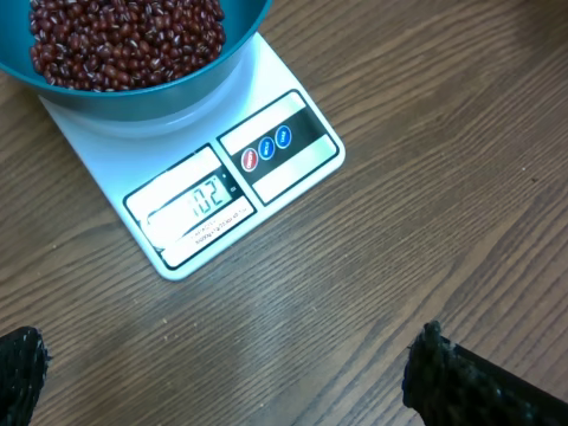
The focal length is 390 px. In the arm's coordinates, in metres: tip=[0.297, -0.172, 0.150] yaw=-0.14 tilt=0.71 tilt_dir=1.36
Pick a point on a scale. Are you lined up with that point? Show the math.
Scale: at (201, 169)
Where the gripper would land if lowered straight down: (216, 328)
Gap right in the image ≈ -0.012 m
Gap up in the image ≈ 0.099 m
Image right, in the arm's axes = (cos(yaw), sin(yaw)) = (cos(-0.14), sin(-0.14)) = (0.990, -0.140)
Image up, in the arm's axes = (-sin(yaw), cos(yaw)) = (0.140, 0.990)
Move = gap right × image right + gap up × image up = -0.012 × (0.990, -0.140) + 0.099 × (0.140, 0.990) = (0.002, 0.100) m
New position = tip + move = (0.297, -0.172) + (0.002, 0.100) = (0.299, -0.072) m
Length of the move = √(0.002² + 0.100²) = 0.100 m
Lined up (within 0.02 m)? 0.100 ≥ 0.02, so no
